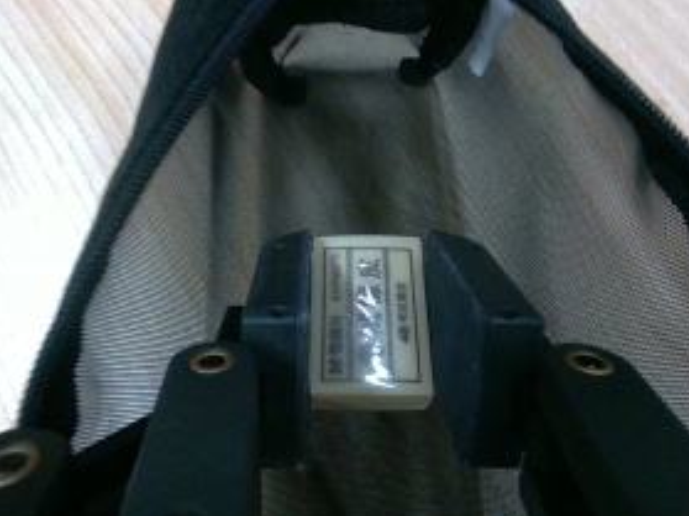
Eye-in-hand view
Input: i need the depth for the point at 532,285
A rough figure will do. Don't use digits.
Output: Fifteen centimetres.
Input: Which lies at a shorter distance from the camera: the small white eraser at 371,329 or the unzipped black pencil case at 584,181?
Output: The small white eraser.
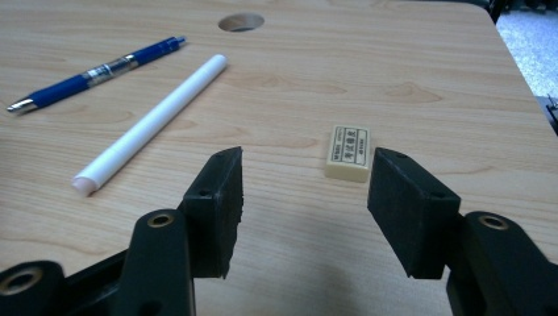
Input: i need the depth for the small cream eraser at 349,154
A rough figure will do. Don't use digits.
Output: Fifteen centimetres.
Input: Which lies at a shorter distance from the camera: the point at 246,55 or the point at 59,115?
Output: The point at 59,115.
